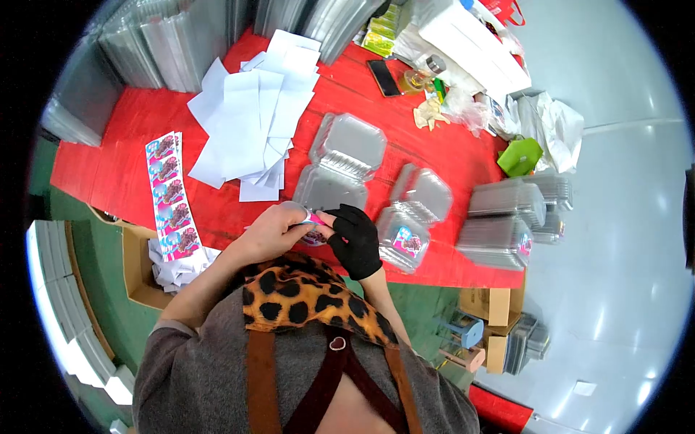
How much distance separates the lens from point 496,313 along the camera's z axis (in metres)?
1.847

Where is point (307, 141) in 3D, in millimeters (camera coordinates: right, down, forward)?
(-150, -212, 564)

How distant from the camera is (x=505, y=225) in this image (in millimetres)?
646

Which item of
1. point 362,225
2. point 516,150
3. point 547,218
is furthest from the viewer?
point 516,150

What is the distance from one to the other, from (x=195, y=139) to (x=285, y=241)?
40.8cm

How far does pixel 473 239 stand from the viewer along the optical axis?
71.5 centimetres

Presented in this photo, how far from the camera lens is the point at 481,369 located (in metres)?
3.081

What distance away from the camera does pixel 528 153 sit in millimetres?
917

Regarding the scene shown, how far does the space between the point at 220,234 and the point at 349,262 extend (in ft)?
1.111

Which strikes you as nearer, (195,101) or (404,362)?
(404,362)

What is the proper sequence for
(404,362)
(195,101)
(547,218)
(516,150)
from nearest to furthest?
(404,362) → (195,101) → (547,218) → (516,150)

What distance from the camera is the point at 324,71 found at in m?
0.589

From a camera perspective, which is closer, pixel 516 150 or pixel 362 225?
pixel 362 225

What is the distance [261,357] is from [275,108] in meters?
0.576

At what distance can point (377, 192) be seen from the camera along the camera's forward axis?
65.5 centimetres

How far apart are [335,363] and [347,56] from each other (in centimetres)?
83.8

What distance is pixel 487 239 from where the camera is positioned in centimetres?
67.9

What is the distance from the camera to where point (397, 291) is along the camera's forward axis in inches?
80.04

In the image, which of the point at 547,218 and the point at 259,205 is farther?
the point at 547,218

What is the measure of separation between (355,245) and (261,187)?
0.943ft

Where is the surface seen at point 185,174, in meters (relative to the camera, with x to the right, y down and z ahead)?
(-0.446, -0.115, 0.418)

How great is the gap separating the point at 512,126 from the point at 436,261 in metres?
0.923

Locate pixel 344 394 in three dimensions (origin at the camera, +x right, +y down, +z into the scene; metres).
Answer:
(-0.016, 0.156, 0.152)
